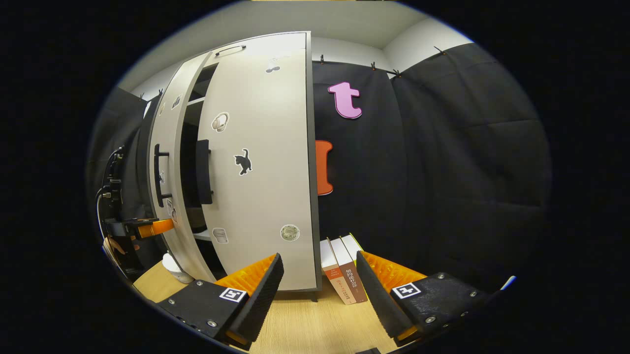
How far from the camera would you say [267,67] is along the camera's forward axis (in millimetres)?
312

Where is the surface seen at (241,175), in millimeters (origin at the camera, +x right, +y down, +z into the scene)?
(-166, -14, 322)

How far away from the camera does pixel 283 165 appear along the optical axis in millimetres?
341

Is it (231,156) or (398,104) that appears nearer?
(231,156)

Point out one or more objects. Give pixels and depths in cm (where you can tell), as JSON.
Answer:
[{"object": "table", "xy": [305, 324]}, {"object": "cabinet", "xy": [236, 162], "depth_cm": 31.8}]

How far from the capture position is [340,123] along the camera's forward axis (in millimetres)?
874

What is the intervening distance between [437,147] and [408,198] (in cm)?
42.3

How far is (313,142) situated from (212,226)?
34.7cm

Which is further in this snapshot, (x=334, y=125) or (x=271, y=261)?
(x=334, y=125)

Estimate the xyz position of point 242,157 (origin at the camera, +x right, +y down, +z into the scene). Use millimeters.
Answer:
(-162, -60, 320)

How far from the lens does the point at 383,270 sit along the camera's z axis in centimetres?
10.2

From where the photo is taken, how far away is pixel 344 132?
2.876 feet

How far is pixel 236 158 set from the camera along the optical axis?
31.6 cm

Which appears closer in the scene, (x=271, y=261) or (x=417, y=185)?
(x=271, y=261)

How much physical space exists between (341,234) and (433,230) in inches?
22.65

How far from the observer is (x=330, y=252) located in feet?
1.44

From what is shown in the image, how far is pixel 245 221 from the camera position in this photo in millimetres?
333

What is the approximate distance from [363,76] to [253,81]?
98.4cm
